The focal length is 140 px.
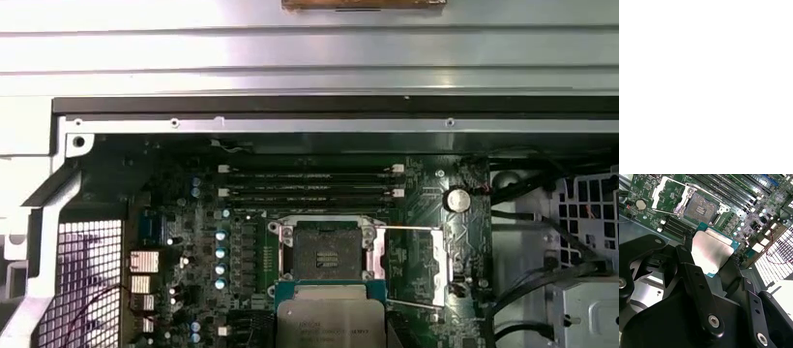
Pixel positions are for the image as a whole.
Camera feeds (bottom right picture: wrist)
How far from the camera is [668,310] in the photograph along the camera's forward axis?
0.209ft

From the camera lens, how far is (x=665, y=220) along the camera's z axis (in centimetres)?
29.9

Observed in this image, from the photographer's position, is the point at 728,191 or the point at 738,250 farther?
the point at 738,250

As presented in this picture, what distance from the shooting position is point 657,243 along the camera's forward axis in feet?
0.322

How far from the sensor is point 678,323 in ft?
0.199

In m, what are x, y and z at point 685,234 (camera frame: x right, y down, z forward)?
(-0.020, -0.025, 0.134)

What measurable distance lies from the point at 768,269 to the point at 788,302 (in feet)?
0.981

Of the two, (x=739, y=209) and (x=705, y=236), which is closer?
(x=705, y=236)

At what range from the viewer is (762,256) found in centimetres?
32.7

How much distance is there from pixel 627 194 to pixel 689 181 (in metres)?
0.135

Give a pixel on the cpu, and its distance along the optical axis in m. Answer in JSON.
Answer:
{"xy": [711, 251], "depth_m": 0.146}

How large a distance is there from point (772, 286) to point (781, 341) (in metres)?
0.179

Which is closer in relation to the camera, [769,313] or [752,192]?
[769,313]

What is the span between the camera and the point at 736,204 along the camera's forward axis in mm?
296

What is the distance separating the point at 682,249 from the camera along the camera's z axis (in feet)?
0.351

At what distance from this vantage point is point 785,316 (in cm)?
9.6

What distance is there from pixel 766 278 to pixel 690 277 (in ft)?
0.803

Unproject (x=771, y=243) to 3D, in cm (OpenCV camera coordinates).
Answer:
(14.0, -3.7, 31.7)
